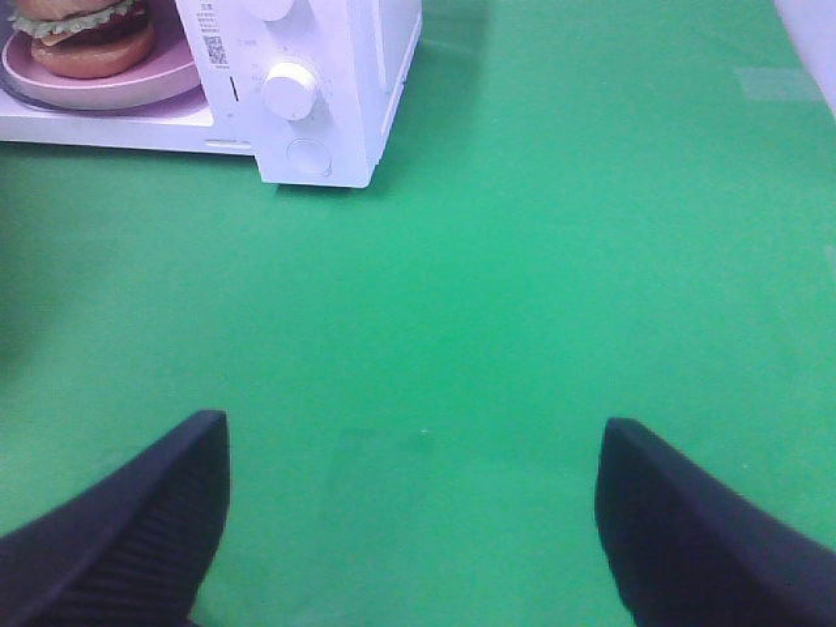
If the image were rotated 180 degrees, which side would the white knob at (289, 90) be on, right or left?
Right.

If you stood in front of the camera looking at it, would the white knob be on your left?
No.

